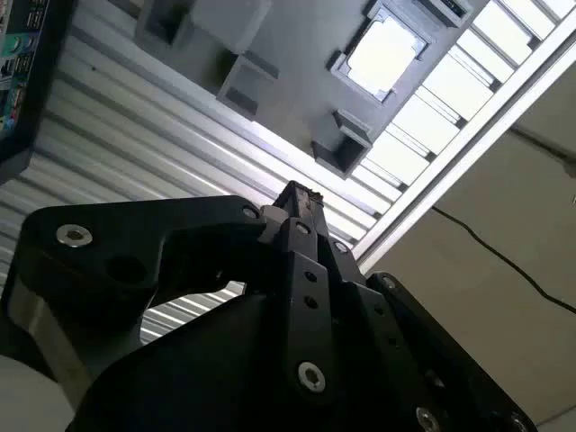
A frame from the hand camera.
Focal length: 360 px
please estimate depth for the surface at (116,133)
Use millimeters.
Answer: Approximately 326 millimeters.
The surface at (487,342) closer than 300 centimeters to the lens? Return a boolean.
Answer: True
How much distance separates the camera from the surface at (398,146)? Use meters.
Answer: Approximately 0.337 meters.
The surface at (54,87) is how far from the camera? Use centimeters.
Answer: Approximately 30.3 centimeters.
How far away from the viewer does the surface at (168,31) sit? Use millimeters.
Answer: Approximately 258 millimeters.
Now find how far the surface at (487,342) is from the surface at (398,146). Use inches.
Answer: Approximately 67.2 inches.
